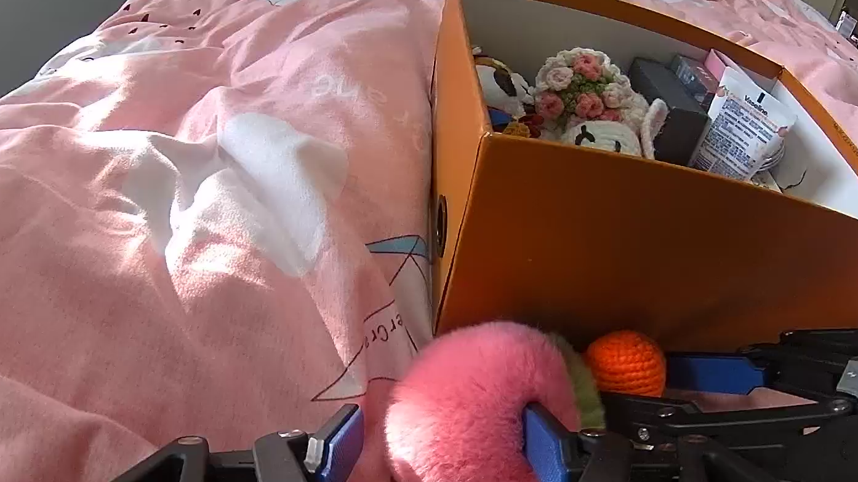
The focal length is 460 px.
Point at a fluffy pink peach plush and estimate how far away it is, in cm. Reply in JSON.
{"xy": [458, 461], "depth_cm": 15.0}
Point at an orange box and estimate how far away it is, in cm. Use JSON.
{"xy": [574, 241], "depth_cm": 16.0}
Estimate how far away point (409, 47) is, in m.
0.295
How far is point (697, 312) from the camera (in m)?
0.200
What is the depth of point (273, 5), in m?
0.395
